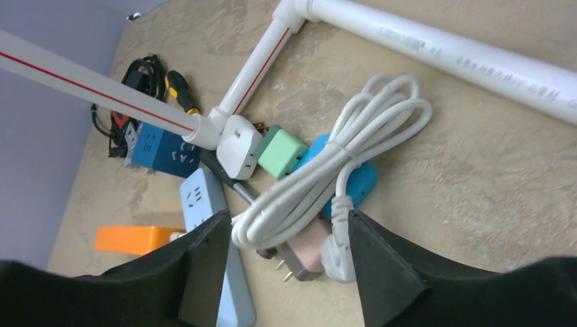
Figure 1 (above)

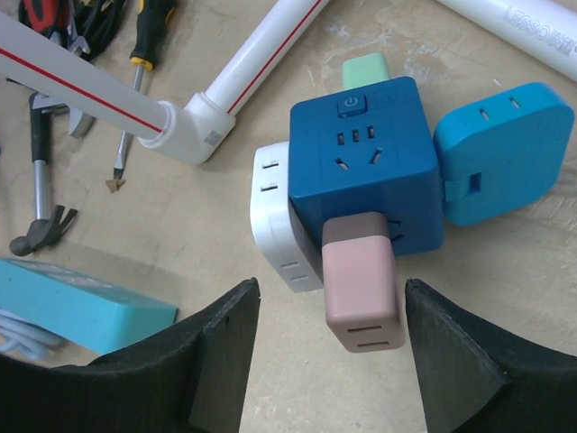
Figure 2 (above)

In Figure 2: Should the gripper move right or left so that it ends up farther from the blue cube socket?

left

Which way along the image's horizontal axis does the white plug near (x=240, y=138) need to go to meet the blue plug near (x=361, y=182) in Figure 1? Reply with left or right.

right

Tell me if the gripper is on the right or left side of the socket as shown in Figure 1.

right

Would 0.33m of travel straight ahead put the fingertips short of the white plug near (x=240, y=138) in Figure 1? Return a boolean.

false

